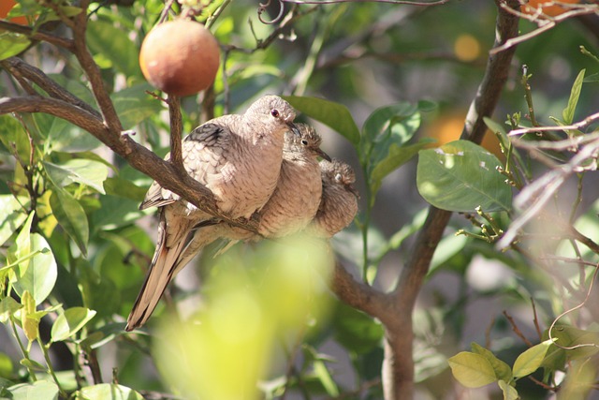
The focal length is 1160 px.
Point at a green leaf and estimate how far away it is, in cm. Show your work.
Location: (462, 178)
Opposite edges: (418, 164), (511, 194)
Apparent size = √((511 − 418)² + (194 − 164)²) = 98 px
Physical size ≈ 8.0 cm
Distance = focal length × physical size ÷ apparent size = 1160 × 8.0 ÷ 98 = 94.7 cm
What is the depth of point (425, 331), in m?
1.341
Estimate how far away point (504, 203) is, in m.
0.948
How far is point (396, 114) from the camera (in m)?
1.139
